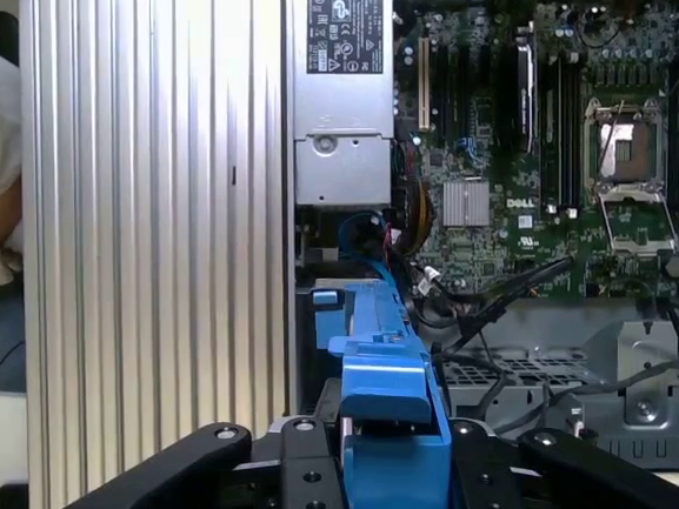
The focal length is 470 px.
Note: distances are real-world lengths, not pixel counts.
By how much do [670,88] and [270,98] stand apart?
39.1 centimetres

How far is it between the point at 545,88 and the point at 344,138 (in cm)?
24.2

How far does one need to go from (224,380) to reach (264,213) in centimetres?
17.7

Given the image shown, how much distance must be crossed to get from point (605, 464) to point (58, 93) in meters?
0.547

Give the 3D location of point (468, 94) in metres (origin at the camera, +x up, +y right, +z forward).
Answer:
(0.154, 0.124, 0.445)

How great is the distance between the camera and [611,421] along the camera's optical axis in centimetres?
37.8

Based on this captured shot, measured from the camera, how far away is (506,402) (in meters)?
0.379

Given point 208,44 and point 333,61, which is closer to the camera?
point 333,61

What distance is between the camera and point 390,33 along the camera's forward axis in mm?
301

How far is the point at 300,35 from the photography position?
301mm

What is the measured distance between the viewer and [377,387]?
4.47 inches

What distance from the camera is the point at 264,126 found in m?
0.471

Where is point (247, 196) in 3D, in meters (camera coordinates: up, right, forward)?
(0.059, -0.094, 0.474)

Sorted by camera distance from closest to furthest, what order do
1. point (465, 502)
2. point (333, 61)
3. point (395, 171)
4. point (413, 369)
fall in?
1. point (465, 502)
2. point (413, 369)
3. point (333, 61)
4. point (395, 171)

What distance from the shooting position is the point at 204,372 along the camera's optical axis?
1.573ft

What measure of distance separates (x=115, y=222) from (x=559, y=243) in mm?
447

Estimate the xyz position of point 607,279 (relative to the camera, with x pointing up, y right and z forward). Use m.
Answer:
(-0.024, 0.262, 0.453)

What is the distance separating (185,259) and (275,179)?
124 millimetres

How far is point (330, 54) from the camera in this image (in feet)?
0.988

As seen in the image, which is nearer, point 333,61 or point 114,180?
point 333,61

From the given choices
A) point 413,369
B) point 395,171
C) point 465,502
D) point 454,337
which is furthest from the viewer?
point 454,337

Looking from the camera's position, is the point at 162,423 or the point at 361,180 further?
the point at 162,423

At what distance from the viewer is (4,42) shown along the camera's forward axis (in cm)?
66.6
